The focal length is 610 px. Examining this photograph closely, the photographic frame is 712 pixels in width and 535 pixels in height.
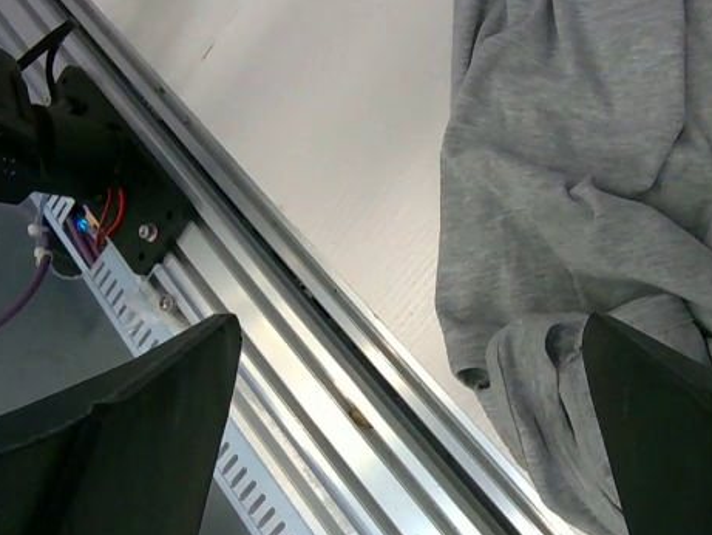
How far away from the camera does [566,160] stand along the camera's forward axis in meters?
0.304

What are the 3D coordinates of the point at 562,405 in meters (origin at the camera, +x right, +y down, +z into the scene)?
(0.100, 0.067, 0.285)

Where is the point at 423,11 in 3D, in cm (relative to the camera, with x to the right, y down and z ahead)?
(4.2, -15.8, 36.6)

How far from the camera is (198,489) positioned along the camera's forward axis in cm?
12.8

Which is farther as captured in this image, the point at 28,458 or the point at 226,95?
the point at 226,95

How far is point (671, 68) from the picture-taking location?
10.74 inches

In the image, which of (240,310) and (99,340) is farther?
(99,340)

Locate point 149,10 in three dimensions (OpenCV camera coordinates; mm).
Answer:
(-166, -208, 498)

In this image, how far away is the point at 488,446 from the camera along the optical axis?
32.9 centimetres

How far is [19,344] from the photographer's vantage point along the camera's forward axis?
1.830 ft

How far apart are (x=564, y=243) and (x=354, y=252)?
5.52 inches

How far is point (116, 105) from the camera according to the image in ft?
1.654

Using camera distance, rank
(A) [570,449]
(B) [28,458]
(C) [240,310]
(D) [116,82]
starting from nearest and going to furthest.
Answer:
(B) [28,458] < (A) [570,449] < (C) [240,310] < (D) [116,82]

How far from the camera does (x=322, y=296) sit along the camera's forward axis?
398 mm

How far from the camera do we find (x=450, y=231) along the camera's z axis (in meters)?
0.340

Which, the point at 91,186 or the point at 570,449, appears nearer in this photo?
the point at 570,449

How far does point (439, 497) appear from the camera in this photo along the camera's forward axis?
34.2 cm

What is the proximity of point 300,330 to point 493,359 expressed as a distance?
147mm

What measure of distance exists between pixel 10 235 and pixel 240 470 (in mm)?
328

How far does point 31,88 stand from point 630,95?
50.5 centimetres

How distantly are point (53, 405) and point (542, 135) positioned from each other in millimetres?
275

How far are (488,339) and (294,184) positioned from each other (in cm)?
17.4

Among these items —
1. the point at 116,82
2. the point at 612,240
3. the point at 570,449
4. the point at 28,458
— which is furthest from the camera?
the point at 116,82
